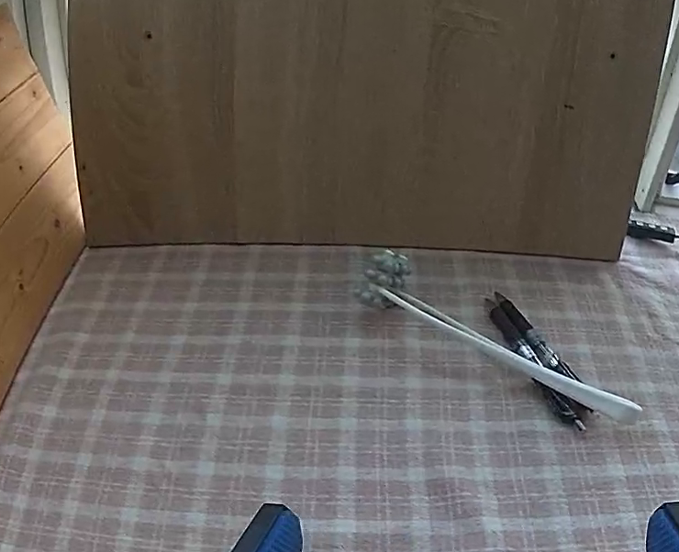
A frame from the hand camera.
- How far is the long white massager @ (510, 354) from me, looking through this camera in cm?
- 39.7 centimetres
- Is the checked cloth @ (484, 470) set back farther from the camera than the spot at (5, 334)?
- nope
- What is the depth value of the spot at (234, 199) in cm?
- 53.0 centimetres
- Give the 3D distance separating the long white massager @ (510, 354) and the checked cloth @ (484, 470). I need it in cm.
- 9.3 centimetres
- i need the depth for the spot at (349, 390)
I need it in cm.
- 40.8 centimetres
